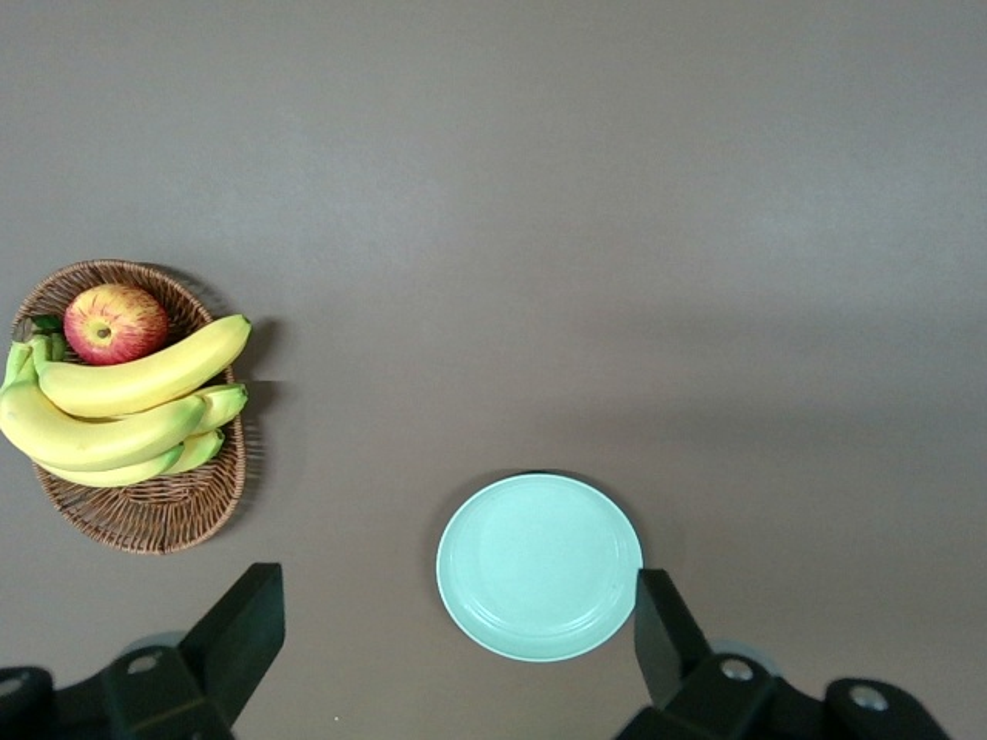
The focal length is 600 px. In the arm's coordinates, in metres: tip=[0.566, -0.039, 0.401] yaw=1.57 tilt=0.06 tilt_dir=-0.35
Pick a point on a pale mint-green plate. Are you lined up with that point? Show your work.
Pale mint-green plate: at (540, 554)
Going straight down, the gripper lands at: (497, 378)
Gap right in the image ≈ 0.039 m
Gap up in the image ≈ -0.179 m
Image right, in the arm's axes = (cos(yaw), sin(yaw)) = (cos(1.57), sin(1.57)) = (0.001, 1.000)
Image up, in the arm's axes = (-sin(yaw), cos(yaw)) = (-1.000, 0.001)
Move = gap right · image right + gap up · image up = 0.039 · (0.001, 1.000) + (-0.179) · (-1.000, 0.001) = (0.179, 0.039) m
Target = tip + move = (0.566, -0.039) + (0.179, 0.039) = (0.745, 0.000) m
Length of the move = √(0.179² + 0.039²) = 0.183 m
Lined up (within 0.02 m)? 0.183 ≥ 0.02, so no
